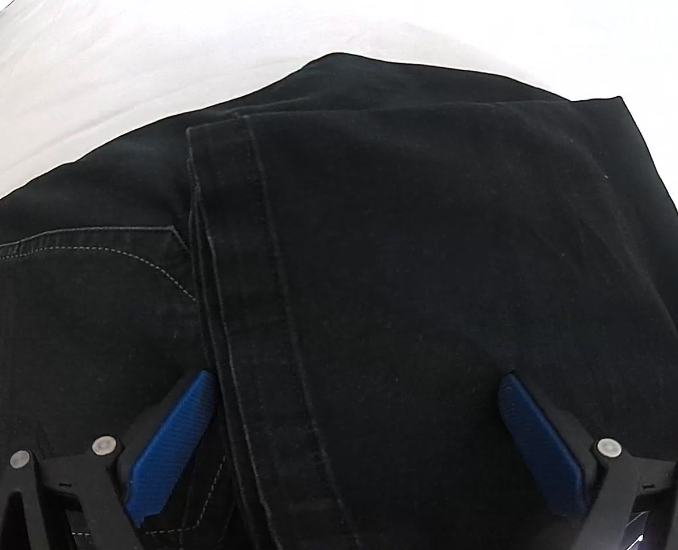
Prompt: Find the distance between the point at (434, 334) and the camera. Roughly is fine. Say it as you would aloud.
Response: eleven centimetres

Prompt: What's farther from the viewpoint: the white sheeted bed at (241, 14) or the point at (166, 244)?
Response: the white sheeted bed at (241, 14)

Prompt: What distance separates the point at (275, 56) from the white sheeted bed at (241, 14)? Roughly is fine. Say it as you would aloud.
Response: nine centimetres

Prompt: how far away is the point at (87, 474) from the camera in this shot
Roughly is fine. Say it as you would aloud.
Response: five centimetres

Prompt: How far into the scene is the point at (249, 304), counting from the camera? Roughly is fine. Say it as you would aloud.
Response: eleven centimetres

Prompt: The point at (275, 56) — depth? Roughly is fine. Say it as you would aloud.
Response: twenty-two centimetres

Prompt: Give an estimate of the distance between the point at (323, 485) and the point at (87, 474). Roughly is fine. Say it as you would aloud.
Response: six centimetres

